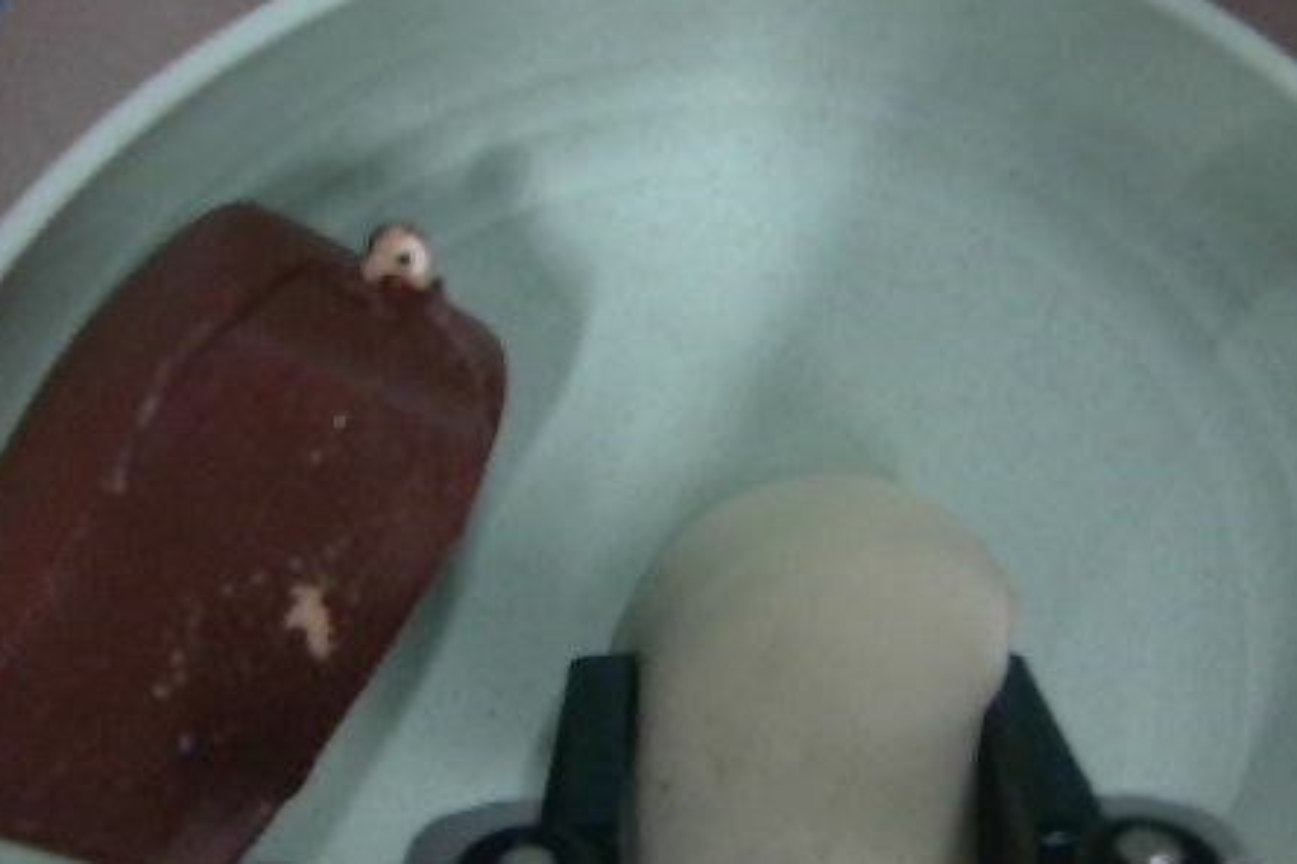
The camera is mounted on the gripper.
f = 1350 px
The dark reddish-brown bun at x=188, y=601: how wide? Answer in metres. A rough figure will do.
Around 0.04 m across.
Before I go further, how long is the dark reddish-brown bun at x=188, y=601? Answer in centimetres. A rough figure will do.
About 6 cm.
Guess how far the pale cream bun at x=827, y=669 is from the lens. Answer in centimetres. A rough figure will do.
Depth: 14 cm.
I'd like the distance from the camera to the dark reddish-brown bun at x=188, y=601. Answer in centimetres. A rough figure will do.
Around 12 cm.
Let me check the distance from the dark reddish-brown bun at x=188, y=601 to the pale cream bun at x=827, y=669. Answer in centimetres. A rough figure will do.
Somewhere around 6 cm.
